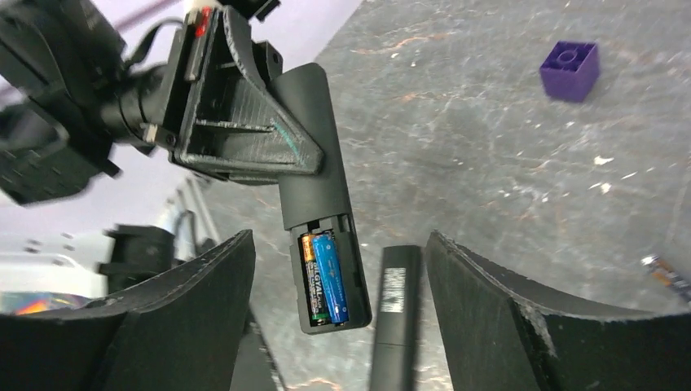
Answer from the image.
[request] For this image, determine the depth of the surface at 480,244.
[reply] Roughly 31 cm.
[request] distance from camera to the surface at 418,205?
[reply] Estimated at 37 cm.
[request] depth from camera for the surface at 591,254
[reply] Roughly 26 cm.
